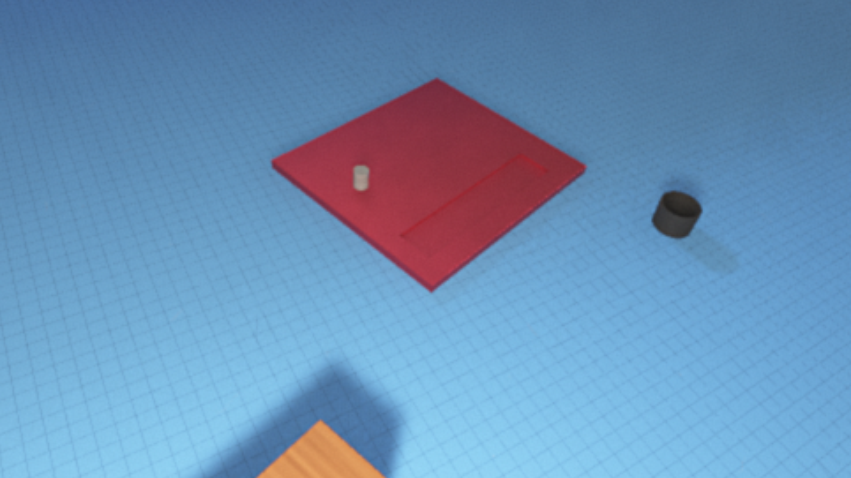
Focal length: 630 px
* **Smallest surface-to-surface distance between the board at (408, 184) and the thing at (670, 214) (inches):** 3
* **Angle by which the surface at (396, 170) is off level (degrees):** 0
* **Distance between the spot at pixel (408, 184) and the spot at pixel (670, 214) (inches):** 9
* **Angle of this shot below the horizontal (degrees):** 46
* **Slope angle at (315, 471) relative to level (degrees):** 0
